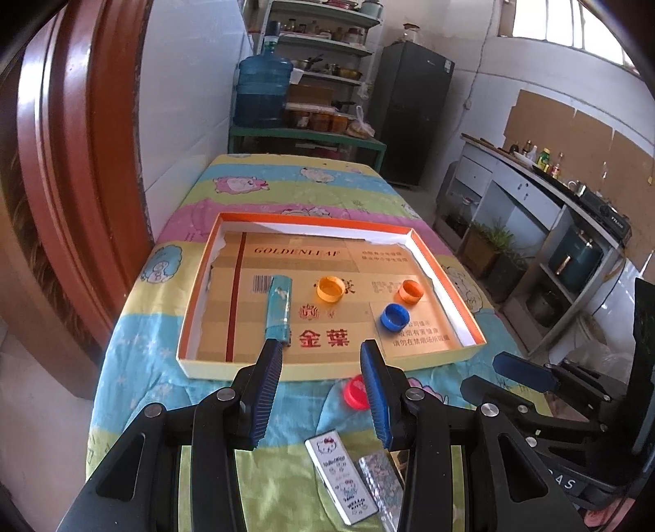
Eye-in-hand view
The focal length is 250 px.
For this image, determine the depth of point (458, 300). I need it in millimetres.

Somewhere near 281 mm.

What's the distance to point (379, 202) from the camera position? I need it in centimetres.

53.9 cm.

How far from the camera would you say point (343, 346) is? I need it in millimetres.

239 mm.

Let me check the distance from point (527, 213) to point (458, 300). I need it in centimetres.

My estimate is 151.8 cm.

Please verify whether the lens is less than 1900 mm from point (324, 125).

Yes

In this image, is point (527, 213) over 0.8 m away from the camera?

Yes

